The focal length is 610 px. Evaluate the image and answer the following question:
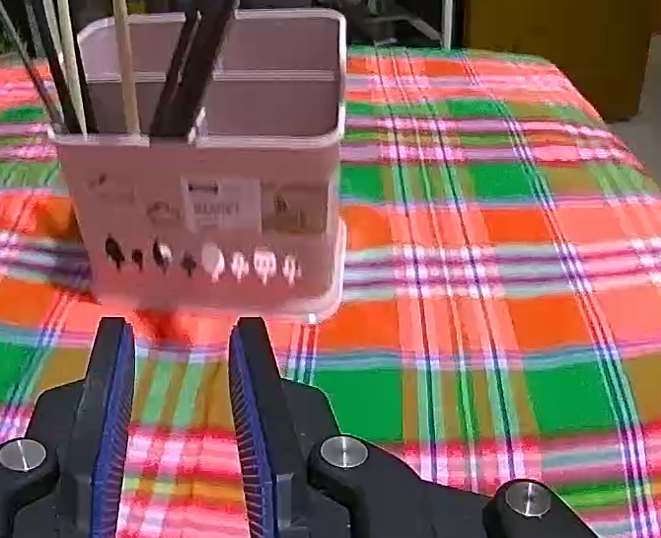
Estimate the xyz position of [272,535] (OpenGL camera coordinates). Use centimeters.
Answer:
(-0.6, -3.6, -7.6)

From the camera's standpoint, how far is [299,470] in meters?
0.084

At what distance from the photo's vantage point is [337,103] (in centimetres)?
29.2

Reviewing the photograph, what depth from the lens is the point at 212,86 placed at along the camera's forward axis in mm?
296

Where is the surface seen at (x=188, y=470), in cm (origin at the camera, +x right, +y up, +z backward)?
(-5.9, -9.1, -25.8)

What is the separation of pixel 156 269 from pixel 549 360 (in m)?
0.218

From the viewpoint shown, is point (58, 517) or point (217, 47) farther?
point (217, 47)

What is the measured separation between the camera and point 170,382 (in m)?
0.295

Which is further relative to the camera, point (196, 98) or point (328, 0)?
point (328, 0)

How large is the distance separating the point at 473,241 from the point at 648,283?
0.120 m

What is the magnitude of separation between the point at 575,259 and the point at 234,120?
0.740 ft

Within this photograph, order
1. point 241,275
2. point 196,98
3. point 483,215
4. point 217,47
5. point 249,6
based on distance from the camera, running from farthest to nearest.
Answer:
point 249,6
point 483,215
point 241,275
point 196,98
point 217,47

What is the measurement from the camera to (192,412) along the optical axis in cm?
28.2

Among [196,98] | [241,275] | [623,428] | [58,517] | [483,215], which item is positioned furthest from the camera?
[483,215]

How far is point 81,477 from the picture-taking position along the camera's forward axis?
0.075 meters

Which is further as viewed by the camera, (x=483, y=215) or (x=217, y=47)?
(x=483, y=215)

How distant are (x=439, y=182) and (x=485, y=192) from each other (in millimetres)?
35

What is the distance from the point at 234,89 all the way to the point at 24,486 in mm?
258

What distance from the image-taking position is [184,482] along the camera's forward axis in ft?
0.829

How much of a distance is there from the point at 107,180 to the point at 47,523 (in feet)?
0.801

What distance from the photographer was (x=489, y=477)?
0.258 m

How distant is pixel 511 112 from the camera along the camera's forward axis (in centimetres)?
50.0

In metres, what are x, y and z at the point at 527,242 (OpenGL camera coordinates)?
(0.128, 0.014, -0.377)
